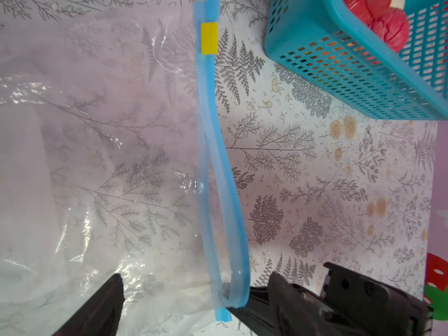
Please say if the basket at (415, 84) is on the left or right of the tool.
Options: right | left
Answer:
right
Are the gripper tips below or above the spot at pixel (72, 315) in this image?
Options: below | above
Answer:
above
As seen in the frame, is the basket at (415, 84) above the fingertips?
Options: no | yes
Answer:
yes
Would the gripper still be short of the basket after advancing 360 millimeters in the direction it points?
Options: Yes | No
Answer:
No
